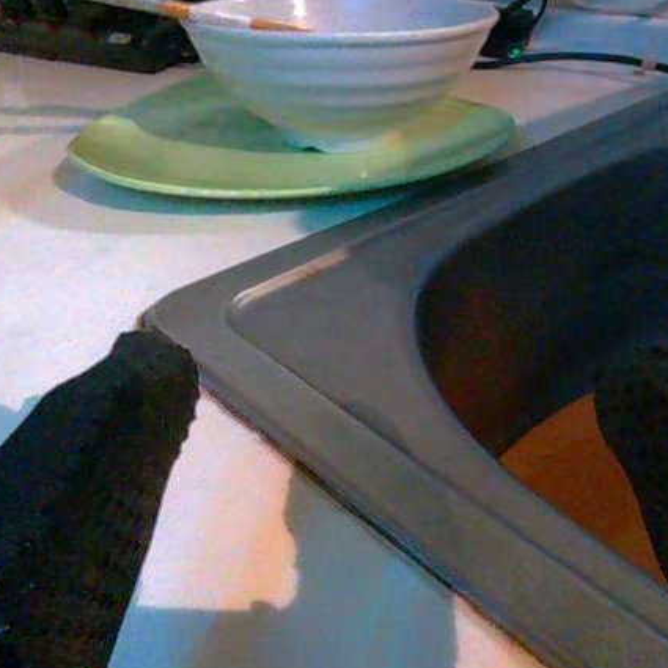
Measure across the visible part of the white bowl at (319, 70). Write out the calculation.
True span ≈ 12.1 cm
Endpoints: (211, 70), (466, 70)
Span in pixels = 466 - 211 = 255 px
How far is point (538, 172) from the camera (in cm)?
32.3
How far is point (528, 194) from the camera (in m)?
0.30
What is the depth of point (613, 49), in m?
0.50
